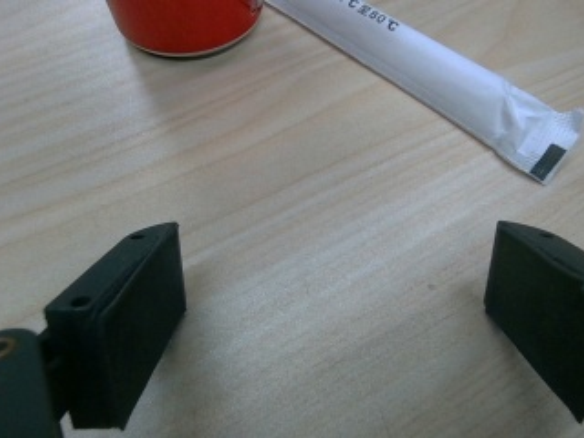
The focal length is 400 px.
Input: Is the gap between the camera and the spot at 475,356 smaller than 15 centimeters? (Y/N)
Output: Y
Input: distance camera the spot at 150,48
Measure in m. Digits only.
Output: 0.146
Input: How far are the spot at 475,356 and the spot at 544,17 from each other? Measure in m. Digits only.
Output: 0.145
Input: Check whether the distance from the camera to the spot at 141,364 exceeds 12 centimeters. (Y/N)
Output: N
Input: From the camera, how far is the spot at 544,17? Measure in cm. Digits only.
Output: 15.8
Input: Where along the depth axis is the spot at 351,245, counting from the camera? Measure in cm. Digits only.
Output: 11.0
